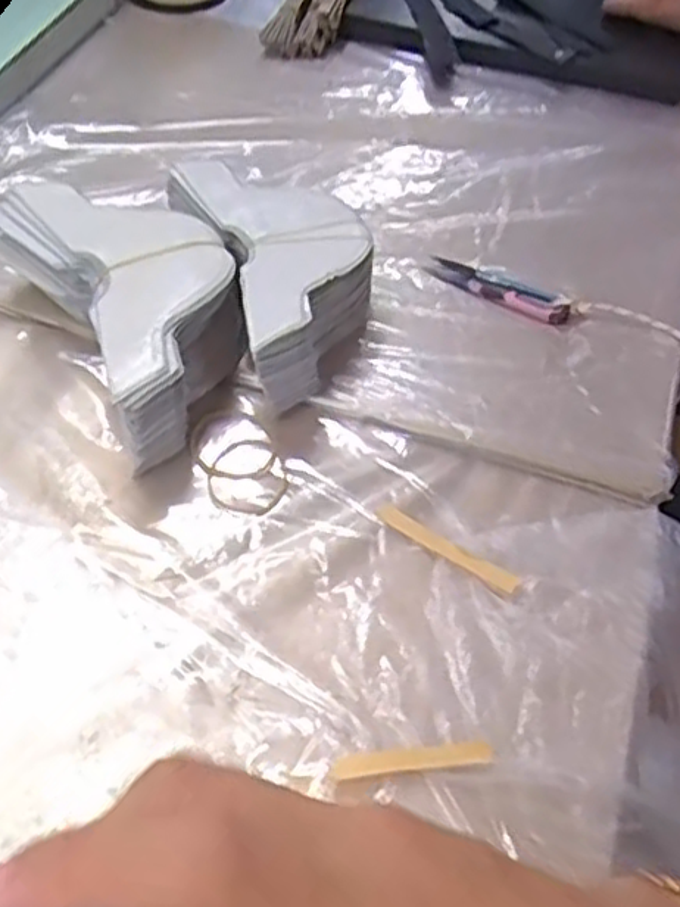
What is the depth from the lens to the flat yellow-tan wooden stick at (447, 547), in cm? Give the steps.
Edge pixels: (376, 511), (518, 591)
Real size across the view ~ 8.5 cm
Size in pixels = sqrt((518 - 376)**2 + (591 - 511)**2) = 163 px
Focal length ~ 900 px
Distance from the camera = focal length * real size / size in pixels = 900 * 8.5 / 163 = 46.9 cm
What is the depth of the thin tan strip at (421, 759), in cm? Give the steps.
Edge pixels: (330, 769), (492, 750)
Real size across the view ~ 7.4 cm
Size in pixels = sqrt((492 - 330)**2 + (769 - 750)**2) = 163 px
Distance from the camera = focal length * real size / size in pixels = 900 * 7.4 / 163 = 40.9 cm
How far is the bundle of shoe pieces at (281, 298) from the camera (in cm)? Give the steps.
Edge pixels: (191, 160), (308, 399)
Real size across the view ~ 16.3 cm
Size in pixels = sqrt((308 - 191)**2 + (399 - 160)**2) = 266 px
Distance from the camera = focal length * real size / size in pixels = 900 * 16.3 / 266 = 55.2 cm
